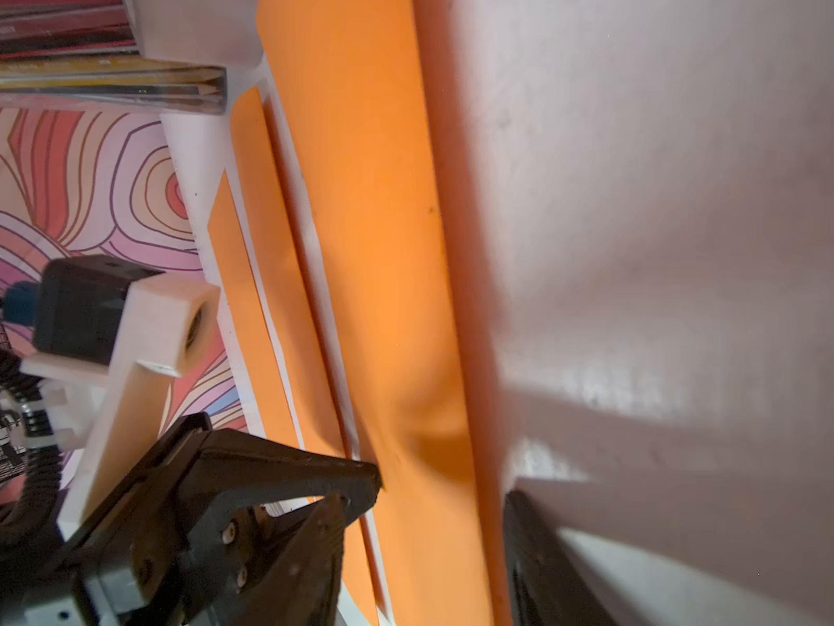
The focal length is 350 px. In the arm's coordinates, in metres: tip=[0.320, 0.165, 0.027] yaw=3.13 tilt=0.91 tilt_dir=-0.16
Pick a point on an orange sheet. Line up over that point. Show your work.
Orange sheet: at (340, 46)
Spot straight below the gripper: (476, 481)
Offset right in the image ≈ -0.041 m
Offset up in the image ≈ 0.109 m
Image right, in the arm's axes = (cos(yaw), sin(yaw)) = (cos(3.13), sin(3.13)) = (-1.000, 0.012)
Image up, in the arm's axes = (-sin(yaw), cos(yaw)) = (-0.012, -1.000)
Move = offset right · image right + offset up · image up = -0.041 · (-1.000, 0.012) + 0.109 · (-0.012, -1.000) = (0.040, -0.109) m
New position = tip + move = (0.320, 0.165) + (0.040, -0.109) = (0.360, 0.056) m
Length of the move = √(0.040² + (-0.109)²) = 0.116 m
Lined up before the move (within 0.02 m)? 0.116 ≥ 0.02, so no
